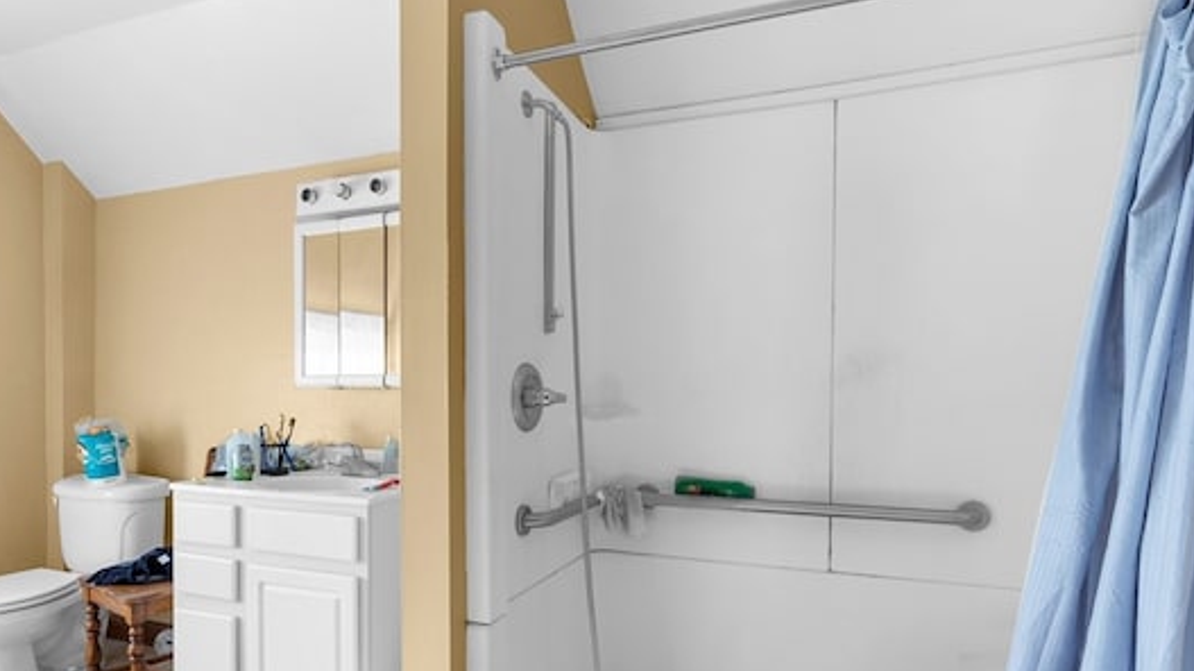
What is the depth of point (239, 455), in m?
2.545
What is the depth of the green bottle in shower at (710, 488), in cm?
189.6
